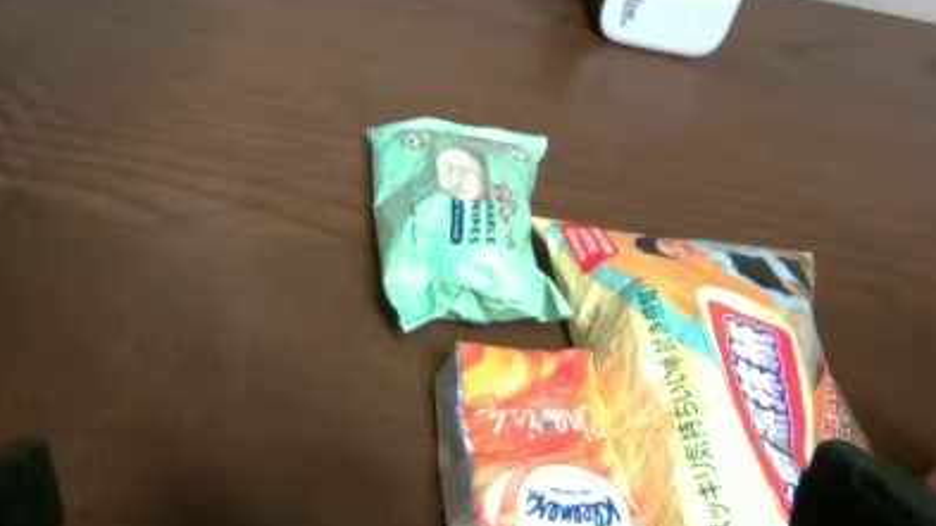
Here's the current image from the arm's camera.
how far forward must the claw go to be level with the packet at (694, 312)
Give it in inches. That'd be 5.9 inches.
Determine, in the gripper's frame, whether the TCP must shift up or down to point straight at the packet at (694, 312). For pointing at the packet at (694, 312), the required vertical shift in the end effector's frame is down.
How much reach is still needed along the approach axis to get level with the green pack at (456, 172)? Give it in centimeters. Roughly 22.1 centimeters.
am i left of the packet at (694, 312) Yes.
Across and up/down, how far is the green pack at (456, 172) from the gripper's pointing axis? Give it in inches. The gripper should go 0.6 inches to the right and 2.1 inches down.
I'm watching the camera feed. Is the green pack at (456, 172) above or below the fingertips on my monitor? The green pack at (456, 172) appears above the fingertips in the picture.
